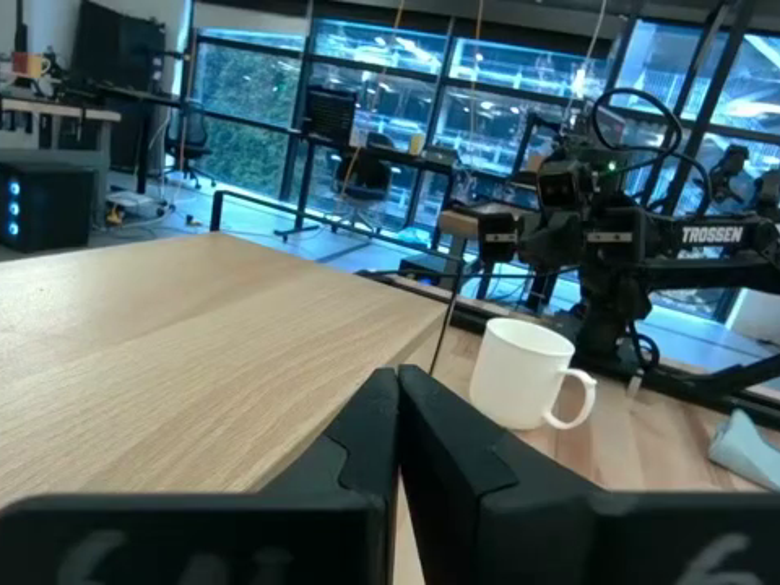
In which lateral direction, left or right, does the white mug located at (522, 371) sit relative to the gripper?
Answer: Should be right.
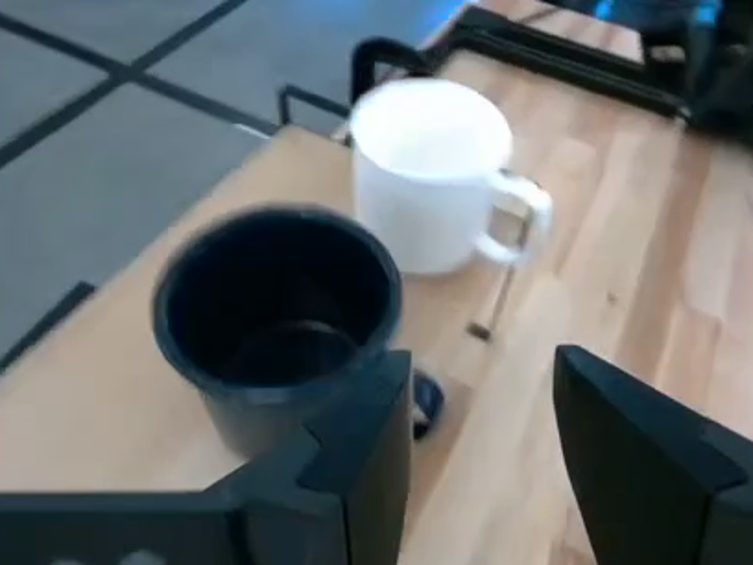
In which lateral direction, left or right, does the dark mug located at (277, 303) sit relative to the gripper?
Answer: Should be left.
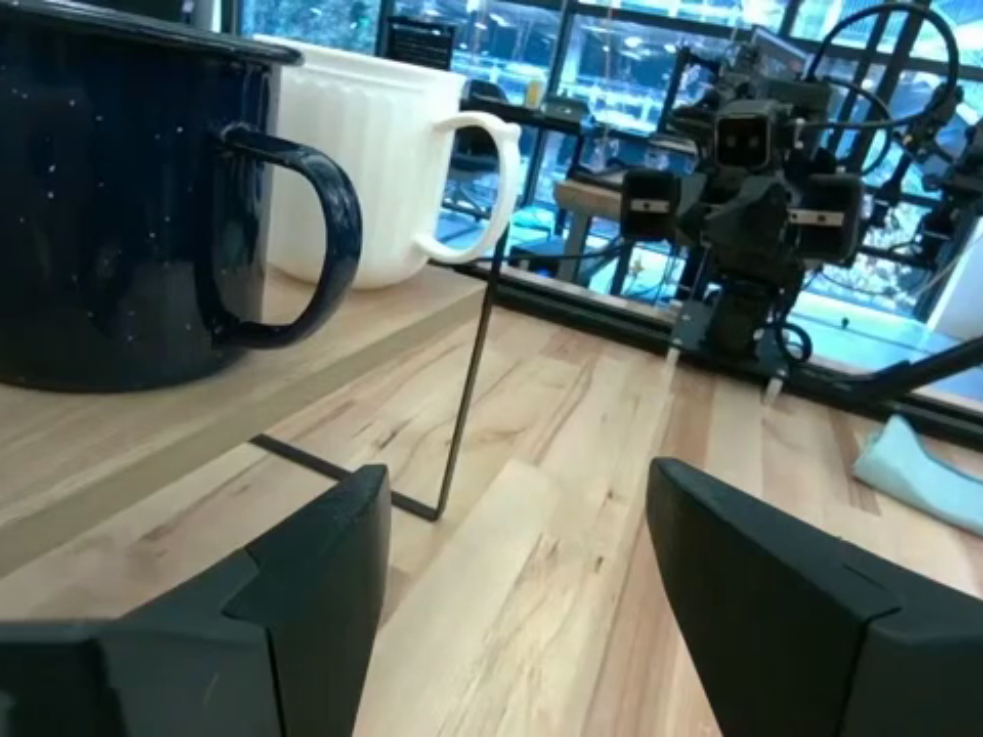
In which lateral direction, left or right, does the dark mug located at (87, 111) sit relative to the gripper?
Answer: Should be left.
